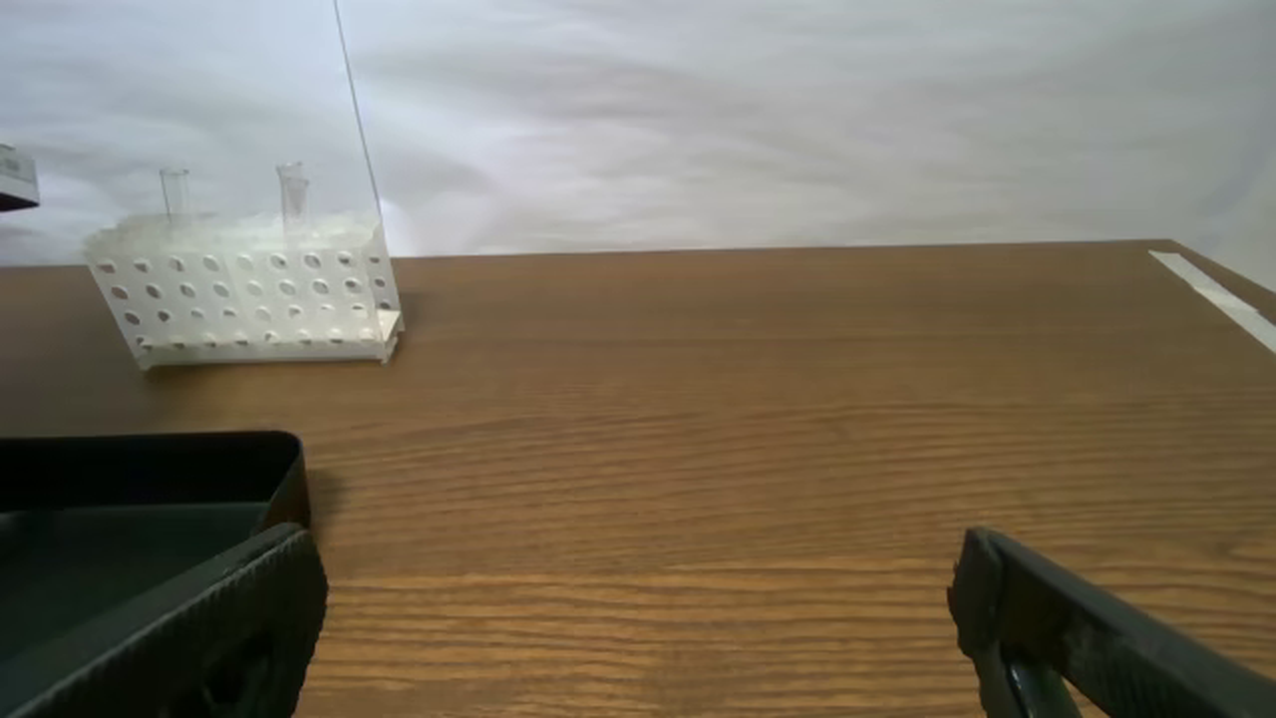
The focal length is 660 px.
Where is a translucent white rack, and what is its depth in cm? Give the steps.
Position in the image: (260, 288)
Edge pixels: (93, 270), (388, 262)
Span in pixels = √((388 - 93)² + (270 - 262)²) = 295 px
True span ≈ 19.0 cm
Depth = focal length · true span / span in pixels = 660 · 19.0 / 295 = 42.5 cm
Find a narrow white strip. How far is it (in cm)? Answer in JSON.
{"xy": [1211, 290], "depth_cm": 55.2}
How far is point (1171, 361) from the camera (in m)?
0.460
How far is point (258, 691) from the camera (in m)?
0.086
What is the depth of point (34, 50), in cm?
52.6
